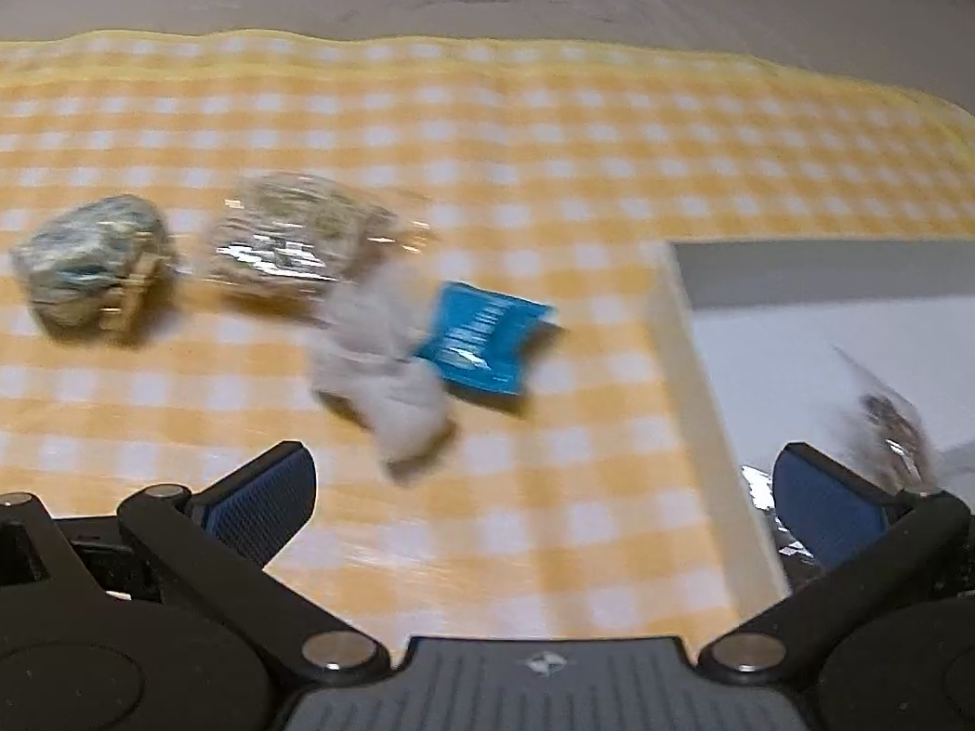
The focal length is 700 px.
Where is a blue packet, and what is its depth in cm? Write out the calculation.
Location: (486, 339)
Edges: (432, 319), (526, 356)
Size in pixels = √((526 − 432)² + (356 − 319)²) = 101 px
True size ≈ 4.9 cm
Depth = focal length × true size / size in pixels = 700 × 4.9 / 101 = 34.0 cm
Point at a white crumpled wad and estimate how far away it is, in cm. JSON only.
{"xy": [384, 362], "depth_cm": 28.4}
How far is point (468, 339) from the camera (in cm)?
31.9
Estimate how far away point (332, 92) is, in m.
0.465
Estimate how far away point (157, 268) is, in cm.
29.7
